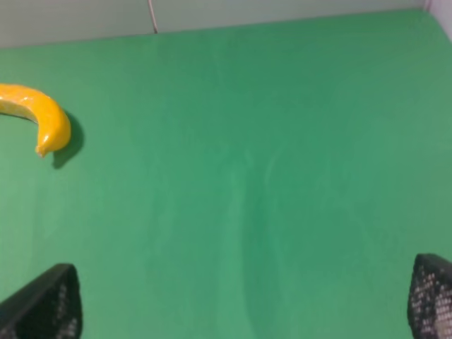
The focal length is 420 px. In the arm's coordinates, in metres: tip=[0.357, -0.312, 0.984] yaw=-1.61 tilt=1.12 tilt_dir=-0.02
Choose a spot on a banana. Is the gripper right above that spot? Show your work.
Banana: pixel (38, 120)
Where the gripper would land: below the picture
Offset right in the picture ≈ -0.218 m
Offset up in the picture ≈ 0.308 m
Picture right, in the arm's axes = (cos(yaw), sin(yaw)) = (cos(-1.61), sin(-1.61)) = (-0.039, -0.999)
Picture up, in the arm's axes = (-sin(yaw), cos(yaw)) = (0.999, -0.039)
Move = offset right × picture right + offset up × picture up = -0.218 × (-0.039, -0.999) + 0.308 × (0.999, -0.039) = (0.316, 0.206) m
New position = tip + move = (0.357, -0.312) + (0.316, 0.206) = (0.673, -0.106) m
Distance to move = √(0.316² + 0.206²) = 0.377 m
Lined up (within 0.02 m)? 0.377 ≥ 0.02, so no
